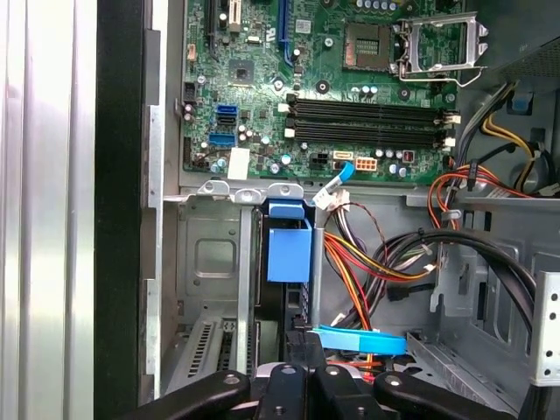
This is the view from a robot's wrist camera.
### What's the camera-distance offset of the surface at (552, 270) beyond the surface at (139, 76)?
My estimate is 6.6 cm.

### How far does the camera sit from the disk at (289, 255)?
It's about 16.9 cm away.

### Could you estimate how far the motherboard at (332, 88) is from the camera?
It's roughly 30.4 cm from the lens.

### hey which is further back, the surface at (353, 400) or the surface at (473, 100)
The surface at (473, 100) is deeper.

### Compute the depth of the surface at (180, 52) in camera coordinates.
I'd estimate 28.7 cm.

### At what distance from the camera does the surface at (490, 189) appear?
It's about 28.2 cm away.

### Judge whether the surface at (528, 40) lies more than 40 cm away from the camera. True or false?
false

